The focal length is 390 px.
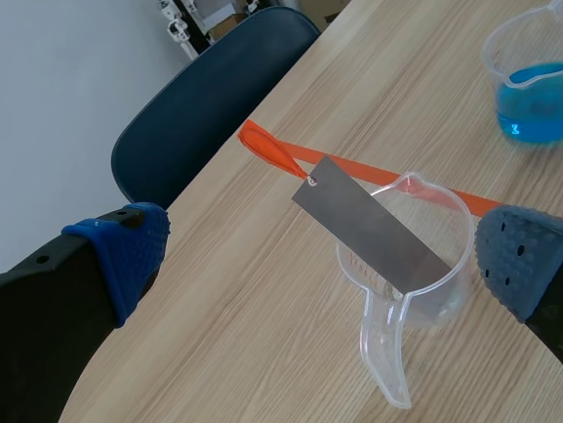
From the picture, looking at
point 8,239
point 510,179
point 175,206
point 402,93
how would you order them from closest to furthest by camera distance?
1. point 510,179
2. point 402,93
3. point 175,206
4. point 8,239

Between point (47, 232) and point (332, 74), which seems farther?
point (47, 232)

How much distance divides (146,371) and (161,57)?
156.1 centimetres

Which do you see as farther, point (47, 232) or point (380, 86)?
point (47, 232)

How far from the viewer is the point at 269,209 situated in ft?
1.533

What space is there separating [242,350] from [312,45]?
51.7cm

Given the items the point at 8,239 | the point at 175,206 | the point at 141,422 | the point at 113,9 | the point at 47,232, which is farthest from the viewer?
the point at 113,9

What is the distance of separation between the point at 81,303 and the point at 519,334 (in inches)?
11.42

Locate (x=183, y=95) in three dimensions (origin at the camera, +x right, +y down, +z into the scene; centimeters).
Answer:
(-16.3, -19.4, 64.9)

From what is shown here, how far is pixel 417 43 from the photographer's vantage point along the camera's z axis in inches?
20.84

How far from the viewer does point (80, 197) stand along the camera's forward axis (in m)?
1.162

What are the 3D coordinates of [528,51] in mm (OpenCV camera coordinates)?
(231, -150, 358)

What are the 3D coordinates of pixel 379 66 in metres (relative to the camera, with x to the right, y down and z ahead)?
(0.136, -0.201, 0.538)

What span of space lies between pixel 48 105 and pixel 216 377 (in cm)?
108.9

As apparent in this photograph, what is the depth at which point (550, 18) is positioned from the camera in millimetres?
334

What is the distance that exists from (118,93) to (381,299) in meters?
1.396

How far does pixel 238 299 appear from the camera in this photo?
1.331ft

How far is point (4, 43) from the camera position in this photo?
1.067 metres

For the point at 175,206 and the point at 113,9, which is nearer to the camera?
the point at 175,206

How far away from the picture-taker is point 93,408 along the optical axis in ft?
1.336

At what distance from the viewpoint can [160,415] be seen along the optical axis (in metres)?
0.363

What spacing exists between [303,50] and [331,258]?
1.452 ft

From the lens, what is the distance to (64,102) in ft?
3.869
